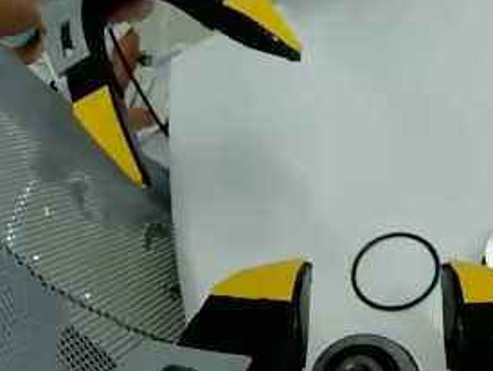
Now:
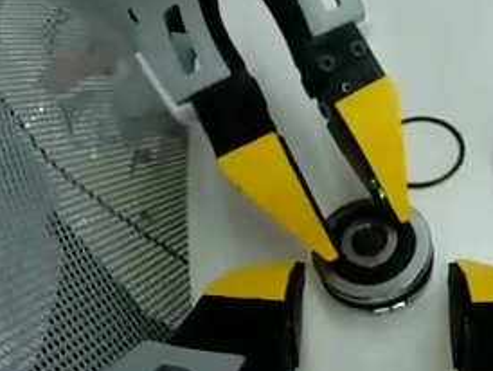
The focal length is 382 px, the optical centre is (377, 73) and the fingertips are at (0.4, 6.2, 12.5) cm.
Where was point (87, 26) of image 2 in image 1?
[56, 145]
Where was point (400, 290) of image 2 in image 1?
out of view
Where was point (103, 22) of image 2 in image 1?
[70, 146]
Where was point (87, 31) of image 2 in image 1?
[56, 149]
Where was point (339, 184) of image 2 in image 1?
[325, 316]
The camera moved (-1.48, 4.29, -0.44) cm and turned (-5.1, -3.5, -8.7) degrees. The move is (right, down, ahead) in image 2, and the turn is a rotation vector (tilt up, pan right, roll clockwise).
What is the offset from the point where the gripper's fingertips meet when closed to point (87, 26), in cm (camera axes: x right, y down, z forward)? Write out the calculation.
Match in image 1: (56, 145)
Lens distortion: too large to triangulate
Depth ≈ 20.2 cm
Right of the camera ≈ -19.6 cm
Down from the camera ≈ -3.2 cm
From the fingertips = (right, down, depth) - fingertips = (-19.6, -3.2, 20.2) - (0.4, 6.2, 12.5) = (-20.0, -9.4, 7.7) cm
Between the fingers? no
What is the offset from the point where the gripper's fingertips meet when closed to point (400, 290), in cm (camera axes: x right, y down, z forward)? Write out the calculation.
Match in image 1: out of view, so can't triangulate
Depth ≈ 10.8 cm
Right of the camera ≈ 0.7 cm
Down from the camera ≈ 6.9 cm
From the fingertips = (right, down, depth) - fingertips = (0.7, 6.9, 10.8) - (0.4, 6.2, 12.5) = (0.3, 0.7, -1.7) cm
Between the fingers? yes
